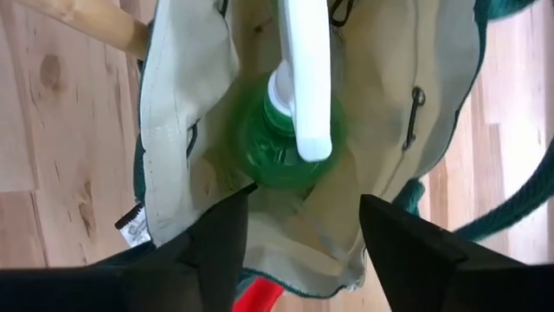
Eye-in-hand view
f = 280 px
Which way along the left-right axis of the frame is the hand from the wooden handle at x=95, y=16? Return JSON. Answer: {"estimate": "right"}
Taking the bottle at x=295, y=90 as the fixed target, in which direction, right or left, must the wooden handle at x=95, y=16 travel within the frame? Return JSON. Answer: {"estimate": "right"}
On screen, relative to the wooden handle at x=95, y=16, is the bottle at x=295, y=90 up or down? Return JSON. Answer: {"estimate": "down"}
